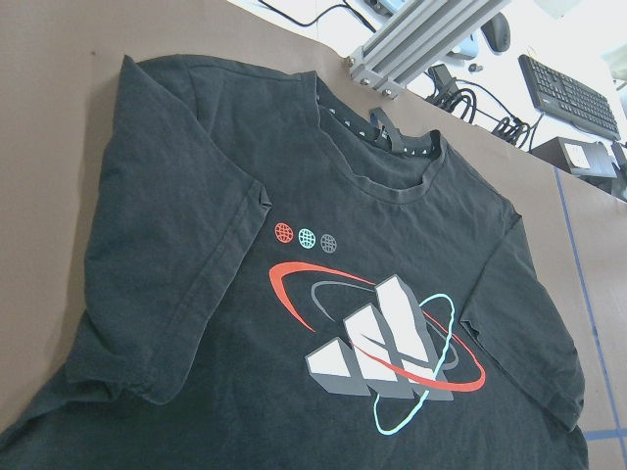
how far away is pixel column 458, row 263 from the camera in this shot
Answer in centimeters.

50.7 centimeters

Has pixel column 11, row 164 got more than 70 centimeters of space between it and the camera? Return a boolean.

False

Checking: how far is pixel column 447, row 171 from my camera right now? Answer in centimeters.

54.7 centimeters

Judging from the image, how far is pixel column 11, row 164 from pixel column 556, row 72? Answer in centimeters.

123.3 centimeters

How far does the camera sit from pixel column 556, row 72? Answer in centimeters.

114.4 centimeters

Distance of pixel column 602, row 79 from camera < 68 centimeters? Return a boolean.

False

